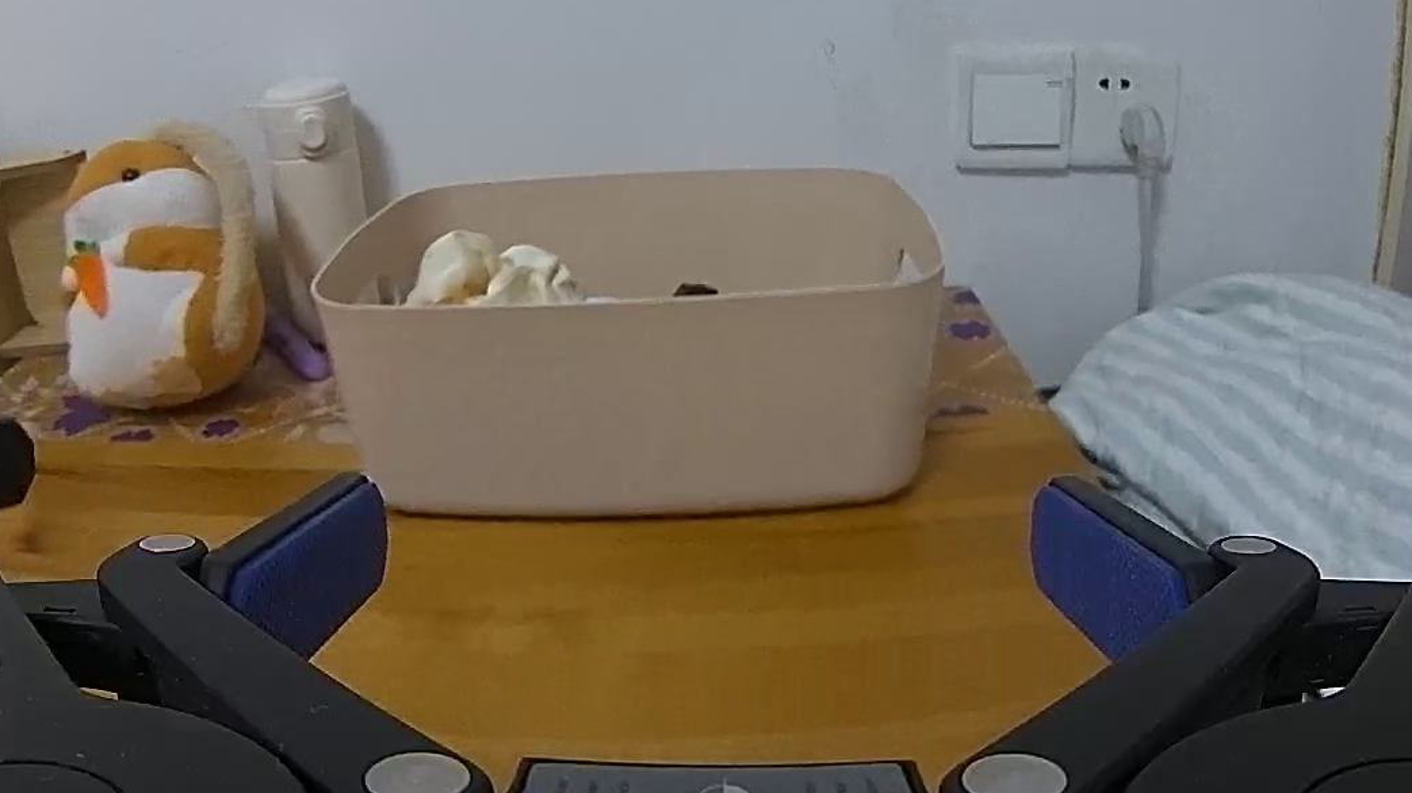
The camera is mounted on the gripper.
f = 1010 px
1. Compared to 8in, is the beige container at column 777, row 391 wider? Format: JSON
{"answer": true}
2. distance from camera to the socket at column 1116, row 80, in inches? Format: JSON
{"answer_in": 26.5}
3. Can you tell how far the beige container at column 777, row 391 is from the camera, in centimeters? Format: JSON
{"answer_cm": 43.5}
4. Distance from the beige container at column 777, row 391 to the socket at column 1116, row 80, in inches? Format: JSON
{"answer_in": 15.5}
